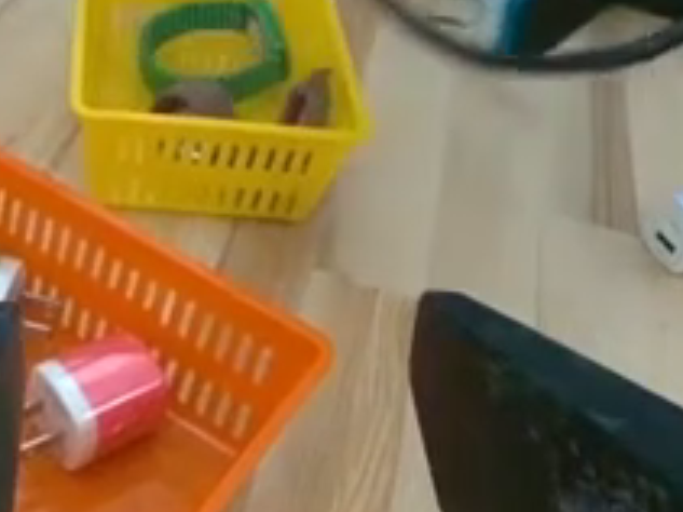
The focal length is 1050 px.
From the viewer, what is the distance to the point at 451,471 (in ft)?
0.34

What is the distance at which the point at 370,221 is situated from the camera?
0.45m

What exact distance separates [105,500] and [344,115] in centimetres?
17.3

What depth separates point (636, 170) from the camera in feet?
1.73

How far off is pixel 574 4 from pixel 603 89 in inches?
6.14

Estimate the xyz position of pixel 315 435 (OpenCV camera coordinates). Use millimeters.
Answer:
(-11, 60, 365)

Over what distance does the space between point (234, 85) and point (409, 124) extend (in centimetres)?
9.7

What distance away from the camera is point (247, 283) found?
0.41 metres

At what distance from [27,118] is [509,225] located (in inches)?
8.47

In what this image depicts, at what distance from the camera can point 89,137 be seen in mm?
387

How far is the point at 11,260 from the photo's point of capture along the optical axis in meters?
0.34

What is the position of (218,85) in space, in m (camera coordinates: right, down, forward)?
(-0.053, -0.072, 0.442)

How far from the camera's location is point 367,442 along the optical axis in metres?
0.37

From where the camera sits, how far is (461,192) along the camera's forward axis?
1.585 ft

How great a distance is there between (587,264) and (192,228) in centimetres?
16.7

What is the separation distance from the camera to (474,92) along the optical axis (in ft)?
1.79

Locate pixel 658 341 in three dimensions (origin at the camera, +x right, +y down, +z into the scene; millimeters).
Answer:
(119, 32, 443)
